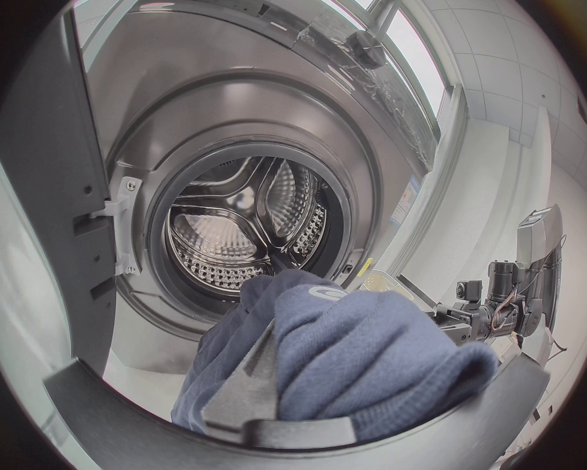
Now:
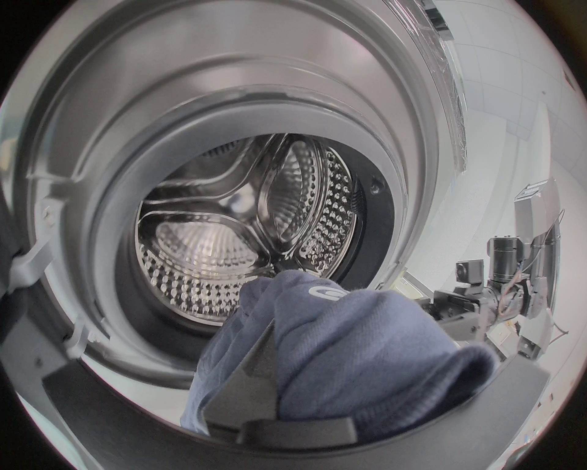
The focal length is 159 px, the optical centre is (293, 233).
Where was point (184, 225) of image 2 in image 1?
[197, 218]
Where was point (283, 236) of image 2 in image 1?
[279, 232]
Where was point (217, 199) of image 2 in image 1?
[225, 198]
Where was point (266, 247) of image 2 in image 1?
[264, 241]
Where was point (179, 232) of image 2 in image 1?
[192, 222]
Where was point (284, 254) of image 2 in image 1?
[280, 248]
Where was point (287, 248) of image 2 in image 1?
[282, 243]
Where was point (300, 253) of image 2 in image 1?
[293, 248]
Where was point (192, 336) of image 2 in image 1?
[196, 293]
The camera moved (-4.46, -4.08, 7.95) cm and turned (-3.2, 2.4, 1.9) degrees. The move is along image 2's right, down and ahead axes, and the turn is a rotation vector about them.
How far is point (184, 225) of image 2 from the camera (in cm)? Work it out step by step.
Same point in image 1: (197, 218)
Lens distortion: too large to triangulate
Depth by eye: about 32.9 cm
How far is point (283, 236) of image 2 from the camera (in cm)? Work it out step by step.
Same point in image 1: (279, 232)
Lens distortion: small
With the camera's turn undone = (279, 232) rotated by (3.2, -2.4, -1.9) degrees = (272, 224)
Parallax in y = 224 - 236 = -12 px
Pixels from centre = 224 - 233 = -9 px
Depth = (focal length * move down - pixels from centre * move ahead) / parallax = (159 * (-4.08) - (-9) * 7.95) / (-12) = (-648.72 - (-71.55)) / (-12) = -577.17 / (-12) = 48.1 cm
